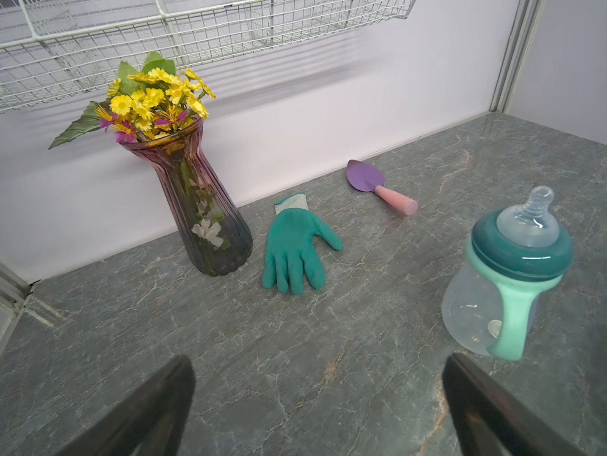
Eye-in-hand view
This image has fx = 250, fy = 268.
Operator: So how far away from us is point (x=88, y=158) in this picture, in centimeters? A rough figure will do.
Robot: 44 centimeters
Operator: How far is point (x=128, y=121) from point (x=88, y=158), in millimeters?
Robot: 223 millimeters
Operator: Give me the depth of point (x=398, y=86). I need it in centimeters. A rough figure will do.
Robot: 58 centimeters
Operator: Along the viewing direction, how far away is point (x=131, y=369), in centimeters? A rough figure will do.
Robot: 33 centimeters
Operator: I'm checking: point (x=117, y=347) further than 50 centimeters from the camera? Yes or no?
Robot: no
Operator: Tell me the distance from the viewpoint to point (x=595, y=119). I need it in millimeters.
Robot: 518 millimeters
